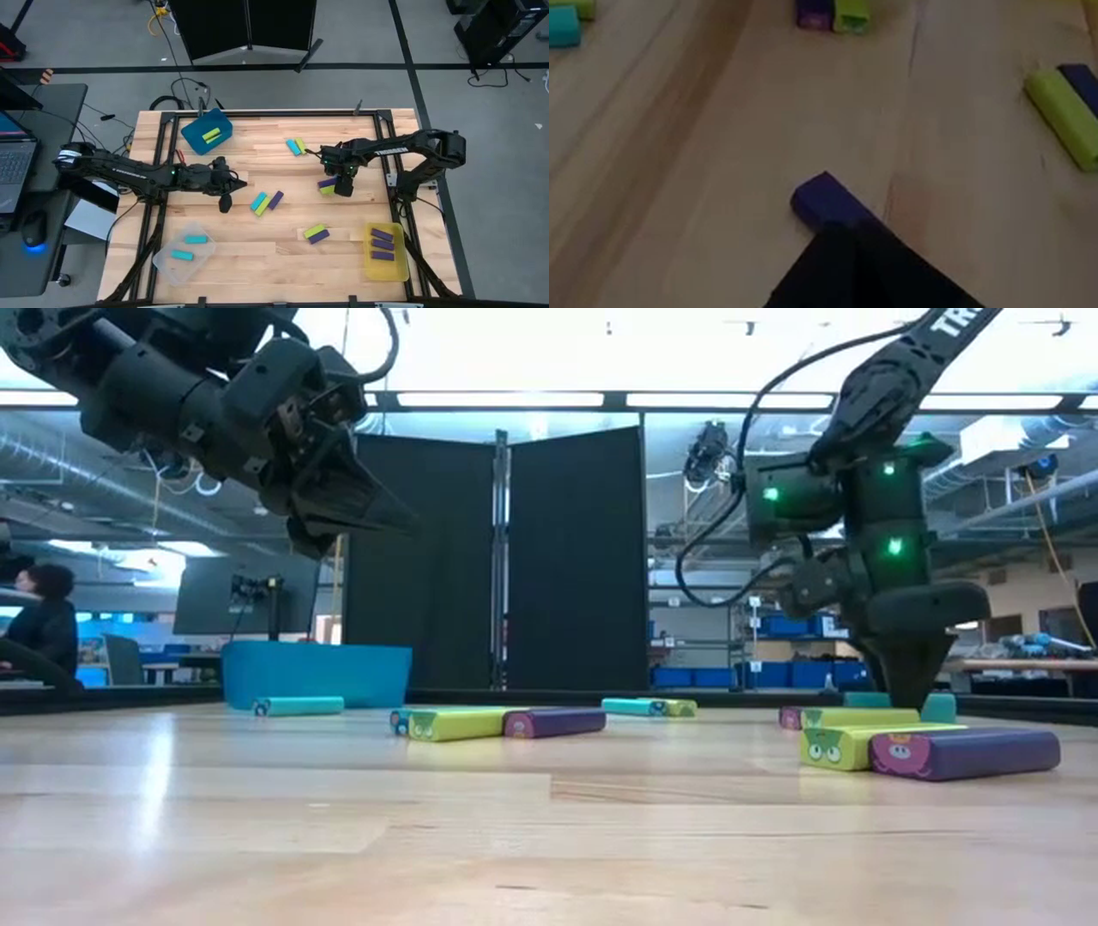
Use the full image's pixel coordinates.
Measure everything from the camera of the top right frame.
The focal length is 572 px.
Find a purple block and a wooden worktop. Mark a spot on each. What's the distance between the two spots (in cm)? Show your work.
Purple block: at (836, 199), depth ~ 27.0 cm
Wooden worktop: at (584, 178), depth ~ 27.0 cm
Gap in the image plane ~ 12.0 cm
Depth gap = 27.0 - 27.0 = 0.0 cm
Straight-line distance = sqrt(gap in the image plane**2 + depth gap**2) = sqrt(12.0**2 + 0.0**2) = 12.0 cm
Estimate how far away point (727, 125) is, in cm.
31.0
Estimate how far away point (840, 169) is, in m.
0.302
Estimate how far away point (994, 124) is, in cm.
34.9
